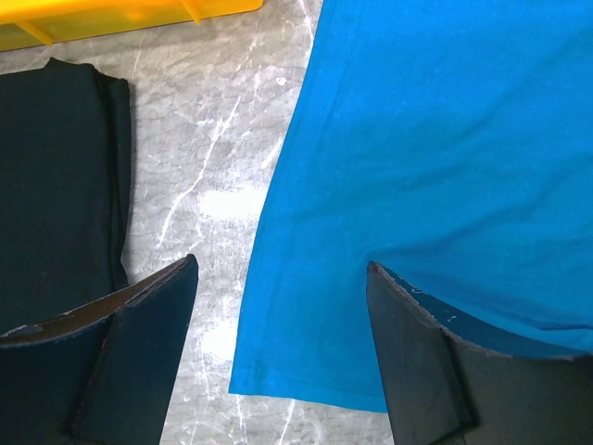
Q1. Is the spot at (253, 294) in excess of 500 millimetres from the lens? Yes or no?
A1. no

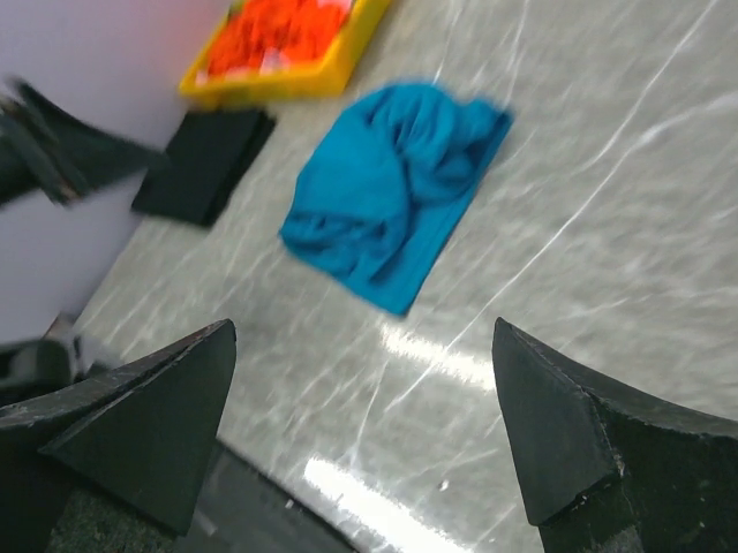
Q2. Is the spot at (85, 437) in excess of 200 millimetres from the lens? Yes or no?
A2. no

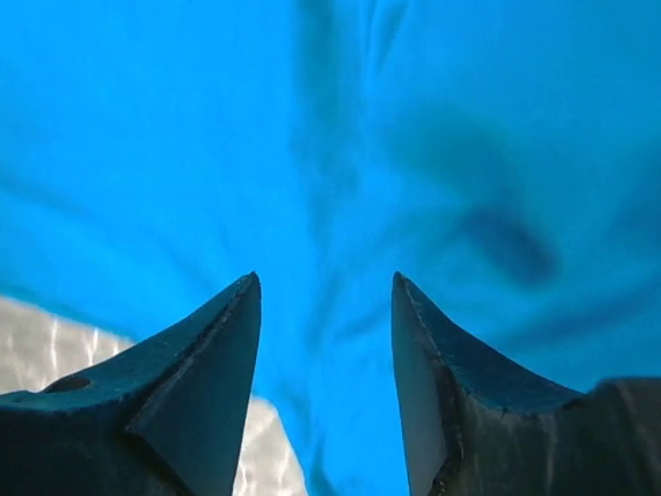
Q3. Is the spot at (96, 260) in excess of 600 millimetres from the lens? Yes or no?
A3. no

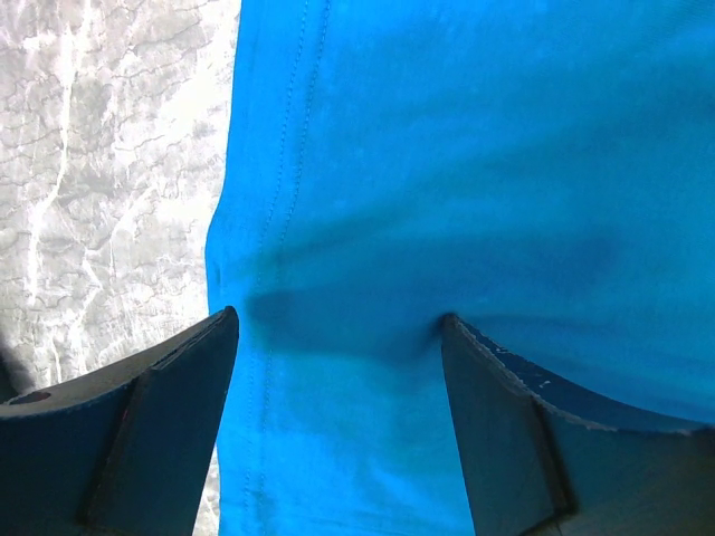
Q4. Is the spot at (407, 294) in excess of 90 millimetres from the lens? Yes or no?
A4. yes

